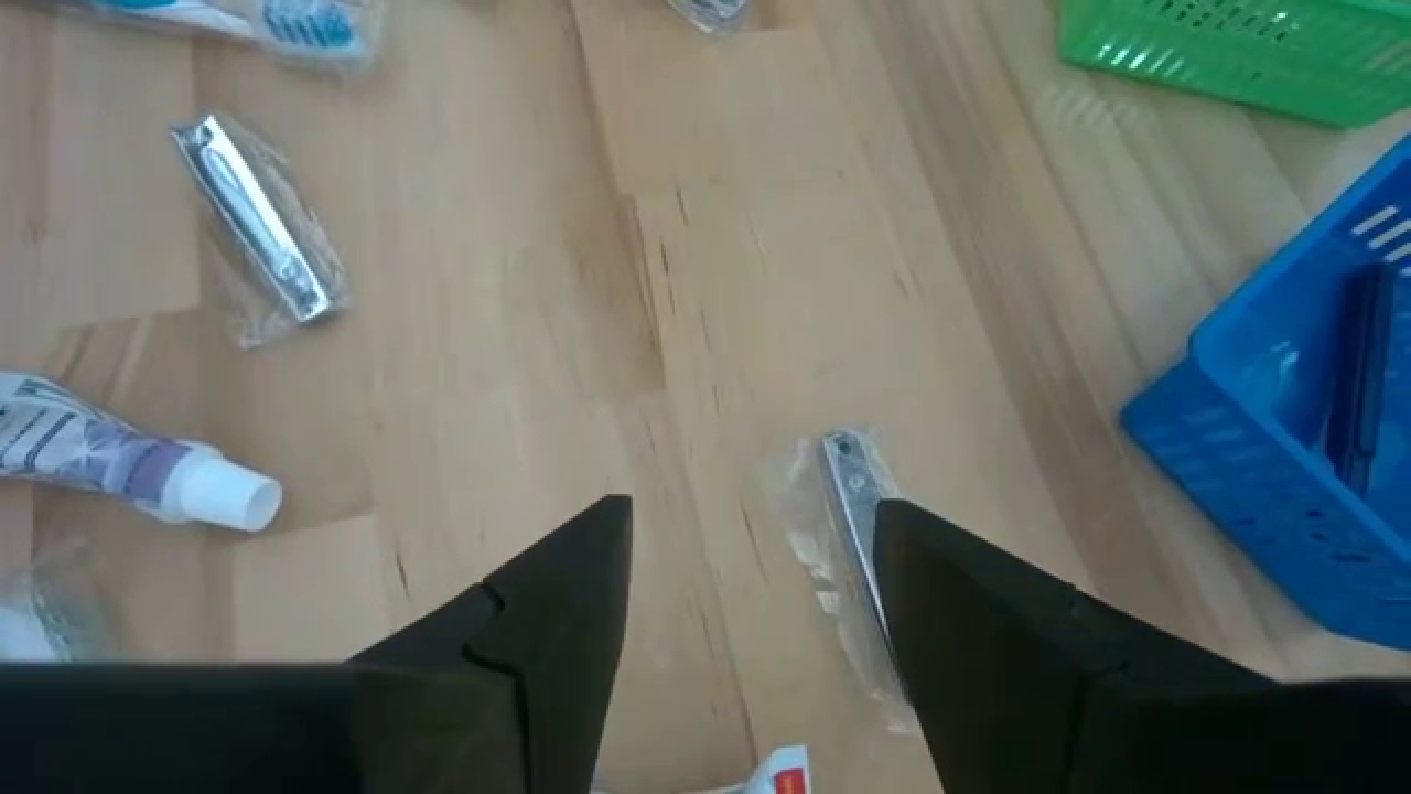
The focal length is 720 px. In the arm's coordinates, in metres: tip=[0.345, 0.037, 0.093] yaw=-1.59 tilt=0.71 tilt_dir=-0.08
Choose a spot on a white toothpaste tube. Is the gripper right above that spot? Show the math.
White toothpaste tube: at (71, 448)
Spot straight below the gripper: (720, 589)
Error right in the picture ≈ -0.170 m
Error up in the picture ≈ 0.031 m
Picture right, in the arm's axes = (cos(yaw), sin(yaw)) = (cos(-1.59), sin(-1.59)) = (-0.019, -1.000)
Picture up, in the arm's axes = (-sin(yaw), cos(yaw)) = (1.000, -0.019)
Move = error right × picture right + error up × picture up = -0.170 × (-0.019, -1.000) + 0.031 × (1.000, -0.019) = (0.034, 0.169) m
Target = tip + move = (0.345, 0.037) + (0.034, 0.169) = (0.379, 0.206) m
Distance to move = √(0.034² + 0.169²) = 0.172 m
Lined up (within 0.02 m)? 0.172 ≥ 0.02, so no
